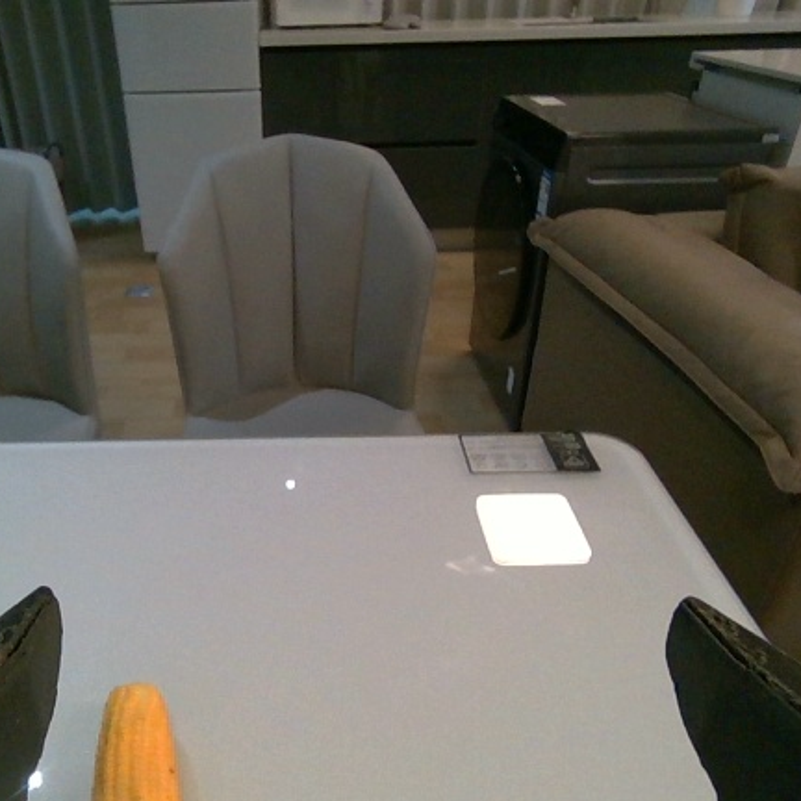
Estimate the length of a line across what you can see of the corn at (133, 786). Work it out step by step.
Real size: about 4.7 cm
Edges: (93, 786), (180, 786)
Size in the image = 180 - 93 = 87 px
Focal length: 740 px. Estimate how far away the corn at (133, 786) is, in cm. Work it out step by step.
Depth = focal length * real size / size in the image = 740 * 4.7 / 87 = 40.0 cm
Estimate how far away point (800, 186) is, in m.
1.41
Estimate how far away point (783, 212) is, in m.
1.42
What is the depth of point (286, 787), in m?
0.46
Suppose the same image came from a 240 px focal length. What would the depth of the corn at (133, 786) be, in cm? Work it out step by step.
Depth = focal length * real size / size in the image = 240 * 4.7 / 87 = 13.0 cm
